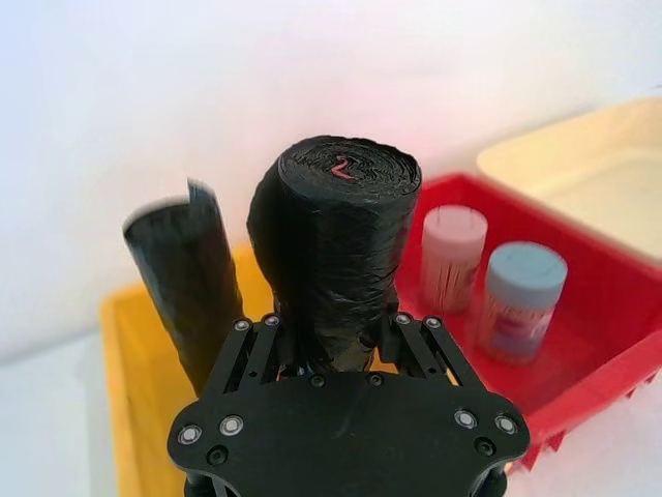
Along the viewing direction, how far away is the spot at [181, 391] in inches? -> 11.5
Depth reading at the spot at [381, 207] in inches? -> 4.4
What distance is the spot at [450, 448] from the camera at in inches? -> 3.8
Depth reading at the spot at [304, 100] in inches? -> 14.3
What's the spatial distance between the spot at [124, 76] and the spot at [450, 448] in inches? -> 12.2
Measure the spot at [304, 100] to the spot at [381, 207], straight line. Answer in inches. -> 11.1
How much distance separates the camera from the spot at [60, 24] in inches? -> 10.0
